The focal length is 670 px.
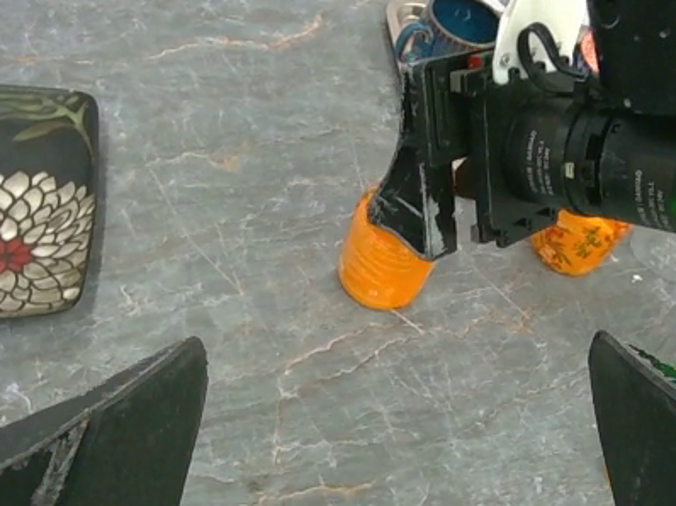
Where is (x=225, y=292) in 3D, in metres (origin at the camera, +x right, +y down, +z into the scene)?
(-0.076, 0.027, 0.461)

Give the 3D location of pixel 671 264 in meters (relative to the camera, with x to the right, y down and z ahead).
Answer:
(0.296, 0.010, 0.563)

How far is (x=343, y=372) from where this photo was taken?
1.447 feet

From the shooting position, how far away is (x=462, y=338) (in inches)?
18.68

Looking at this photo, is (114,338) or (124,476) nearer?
(124,476)

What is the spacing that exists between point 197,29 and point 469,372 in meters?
0.392

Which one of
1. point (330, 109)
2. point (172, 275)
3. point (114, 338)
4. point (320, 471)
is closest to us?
point (320, 471)

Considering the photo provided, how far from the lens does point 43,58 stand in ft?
1.831

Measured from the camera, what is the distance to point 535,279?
20.53 inches

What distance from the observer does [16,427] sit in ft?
0.330

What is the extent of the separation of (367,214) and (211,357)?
0.444 feet

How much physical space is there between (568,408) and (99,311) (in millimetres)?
322

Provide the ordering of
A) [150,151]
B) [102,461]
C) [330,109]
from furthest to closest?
[330,109], [150,151], [102,461]

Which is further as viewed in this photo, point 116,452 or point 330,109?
point 330,109

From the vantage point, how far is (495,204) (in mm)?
321

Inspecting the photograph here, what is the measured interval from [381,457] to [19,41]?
43.8 cm

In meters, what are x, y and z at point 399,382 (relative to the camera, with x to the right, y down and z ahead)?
(0.042, 0.088, 0.444)

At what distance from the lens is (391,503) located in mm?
396

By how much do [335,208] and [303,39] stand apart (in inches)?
8.10

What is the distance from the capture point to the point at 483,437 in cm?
43.2

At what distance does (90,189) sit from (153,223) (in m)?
0.046

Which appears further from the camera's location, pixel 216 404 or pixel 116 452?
pixel 216 404

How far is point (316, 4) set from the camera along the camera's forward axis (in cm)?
68.0
